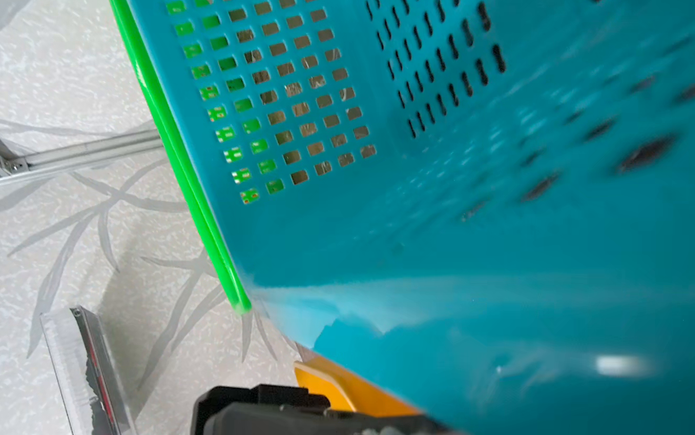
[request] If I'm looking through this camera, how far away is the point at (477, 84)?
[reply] Approx. 14.5 centimetres
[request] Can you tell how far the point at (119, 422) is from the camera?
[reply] Approx. 65.1 centimetres
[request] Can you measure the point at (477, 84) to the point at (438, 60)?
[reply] Approx. 2.5 centimetres
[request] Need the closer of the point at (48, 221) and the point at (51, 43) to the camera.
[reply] The point at (51, 43)
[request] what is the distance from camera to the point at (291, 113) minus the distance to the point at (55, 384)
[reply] Approx. -47.9 centimetres
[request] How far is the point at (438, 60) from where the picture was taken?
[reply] Approx. 16.1 centimetres
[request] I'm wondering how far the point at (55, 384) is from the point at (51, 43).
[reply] Approx. 54.8 centimetres
